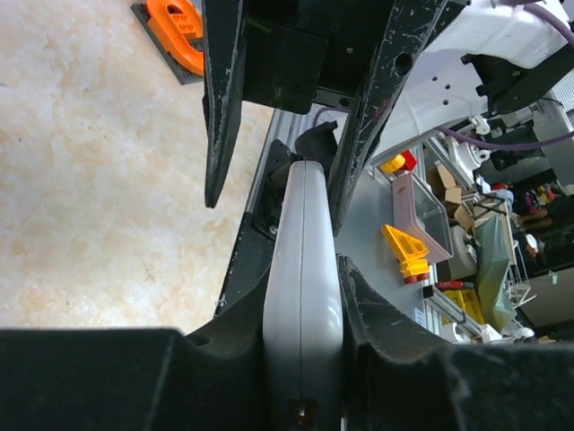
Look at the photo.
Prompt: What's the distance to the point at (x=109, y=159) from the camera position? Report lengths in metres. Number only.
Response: 0.453

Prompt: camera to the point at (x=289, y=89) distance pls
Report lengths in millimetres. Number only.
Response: 215

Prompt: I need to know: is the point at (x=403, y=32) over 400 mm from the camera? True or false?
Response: False.

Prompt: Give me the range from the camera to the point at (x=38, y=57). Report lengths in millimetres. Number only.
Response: 438

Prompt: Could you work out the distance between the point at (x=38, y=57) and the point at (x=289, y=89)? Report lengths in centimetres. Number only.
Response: 36.7

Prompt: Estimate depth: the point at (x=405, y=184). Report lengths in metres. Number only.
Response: 0.970

